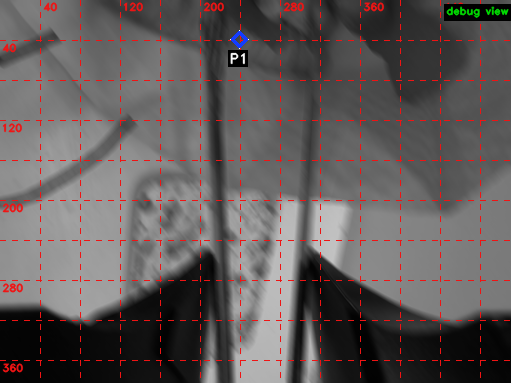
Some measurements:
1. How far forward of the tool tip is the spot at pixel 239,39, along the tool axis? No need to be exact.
The axial distance from the jaws to the spot at pixel 239,39 is 23 cm.
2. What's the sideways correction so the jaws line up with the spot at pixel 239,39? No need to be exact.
For the fingers to line up with the spot at pixel 239,39, the hand should shift 2 cm to the left.
